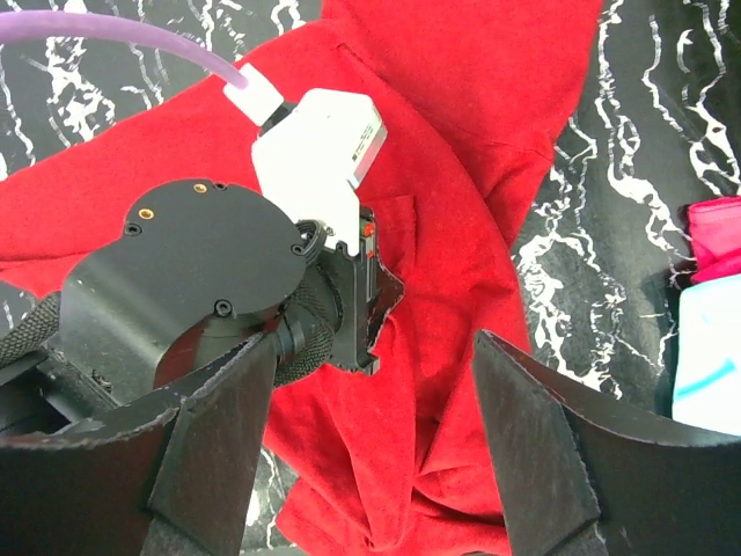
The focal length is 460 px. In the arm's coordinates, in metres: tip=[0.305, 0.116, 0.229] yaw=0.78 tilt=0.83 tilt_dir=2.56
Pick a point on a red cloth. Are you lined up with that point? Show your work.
Red cloth: at (713, 219)
Where the gripper would land if lowered straight down: (430, 290)
Error right in the image ≈ 0.191 m
Error up in the image ≈ 0.050 m
Image right, in the arm's axes = (cos(yaw), sin(yaw)) = (cos(0.78), sin(0.78)) = (0.711, 0.703)
Image up, in the arm's axes = (-sin(yaw), cos(yaw)) = (-0.703, 0.711)
Move = error right * image right + error up * image up = 0.191 * (0.711, 0.703) + 0.050 * (-0.703, 0.711) = (0.101, 0.170) m
New position = tip + move = (0.305, 0.116) + (0.101, 0.170) = (0.406, 0.286) m
Length of the move = sqrt(0.101^2 + 0.170^2) = 0.198 m
Lined up (within 0.02 m)? 0.198 >= 0.02, so no
